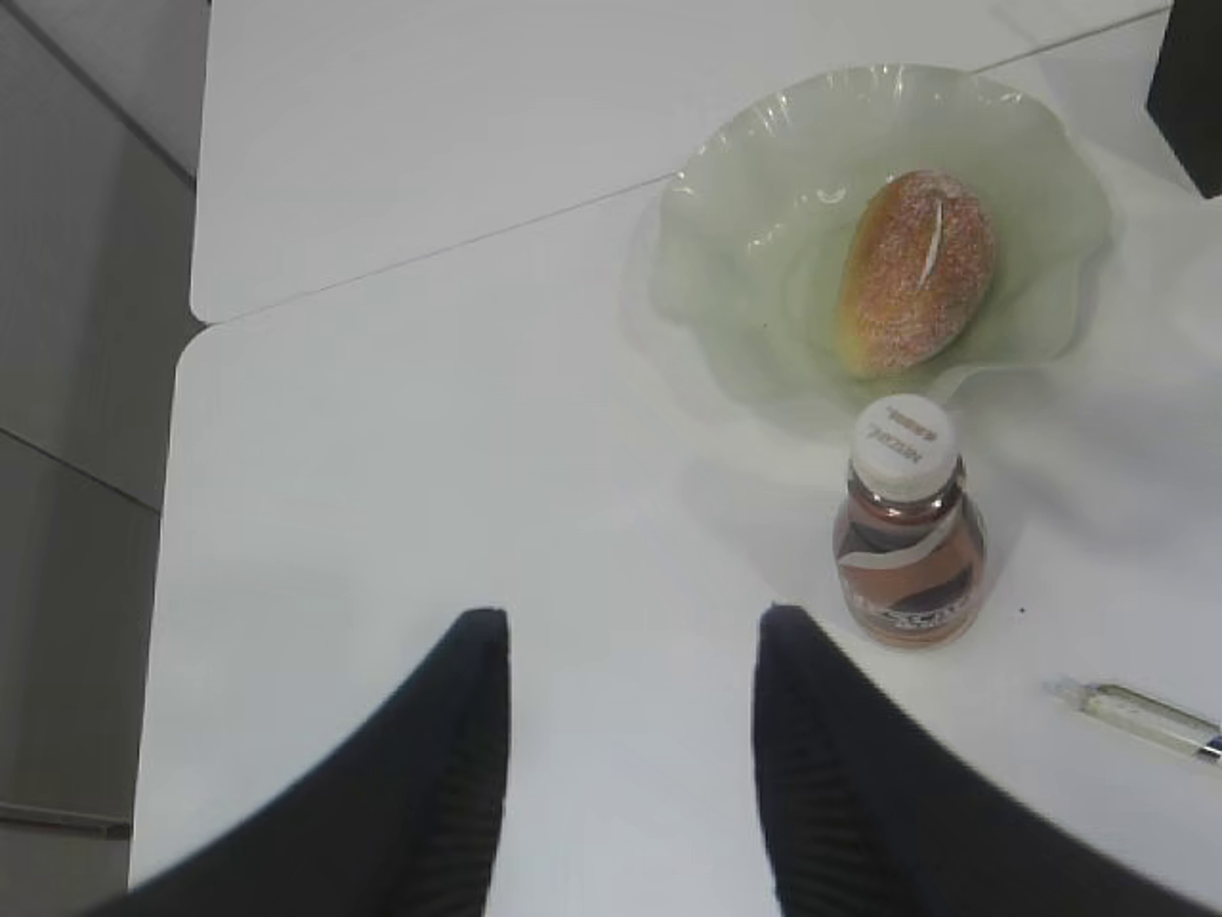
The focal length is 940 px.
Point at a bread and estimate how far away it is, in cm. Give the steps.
Location: (919, 268)
Edge pixels: (885, 375), (948, 176)
Span in the image = √((948 - 885)² + (375 - 176)²) = 209 px
Physical span ≈ 10.3 cm
Depth = focal length · physical span / span in the image = 940 · 10.3 / 209 = 46.3 cm
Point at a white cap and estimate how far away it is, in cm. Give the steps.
Location: (905, 449)
Edge pixels: (904, 394), (904, 501)
Span in the image = 501 - 394 = 107 px
Physical span ≈ 3.4 cm
Depth = focal length · physical span / span in the image = 940 · 3.4 / 107 = 29.9 cm
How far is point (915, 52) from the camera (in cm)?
58.4
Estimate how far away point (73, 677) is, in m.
1.075
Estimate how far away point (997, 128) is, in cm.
49.0
